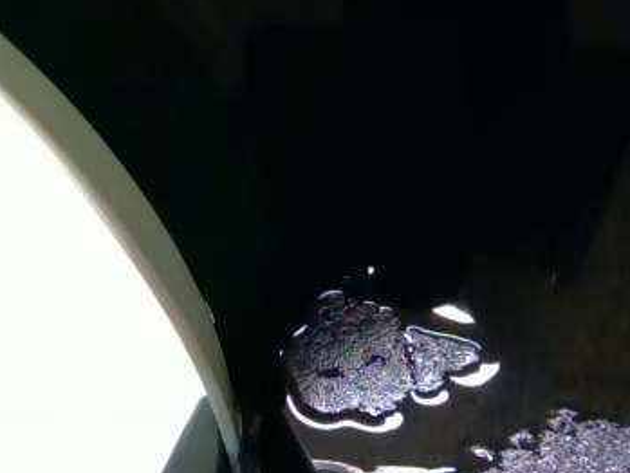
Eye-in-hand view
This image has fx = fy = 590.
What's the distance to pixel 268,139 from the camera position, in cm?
7.8 centimetres

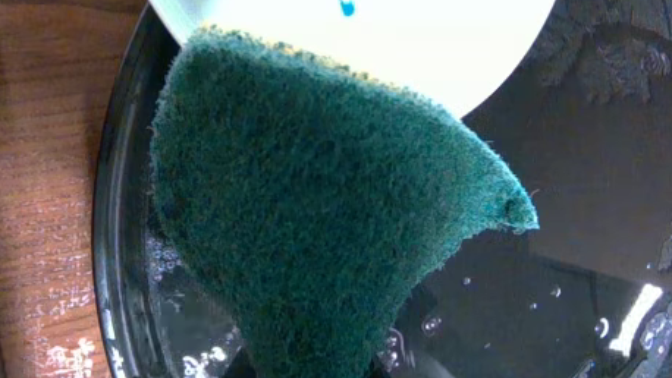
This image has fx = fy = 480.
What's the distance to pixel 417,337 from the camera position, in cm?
22.0 centimetres

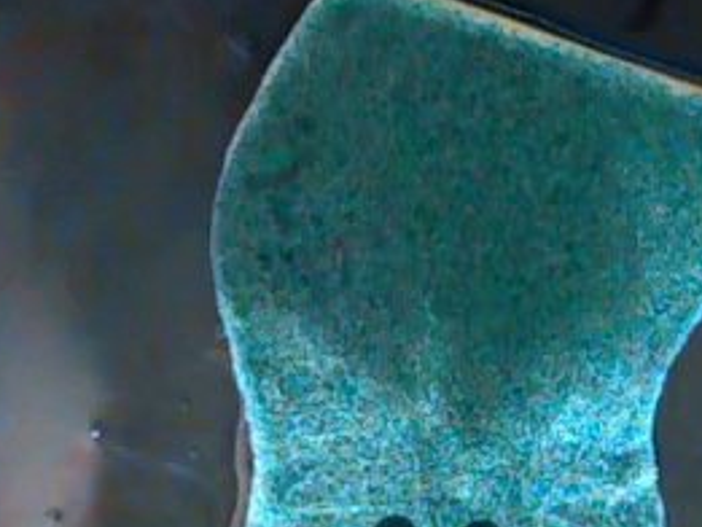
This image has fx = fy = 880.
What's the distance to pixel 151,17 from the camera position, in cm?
12.5 centimetres

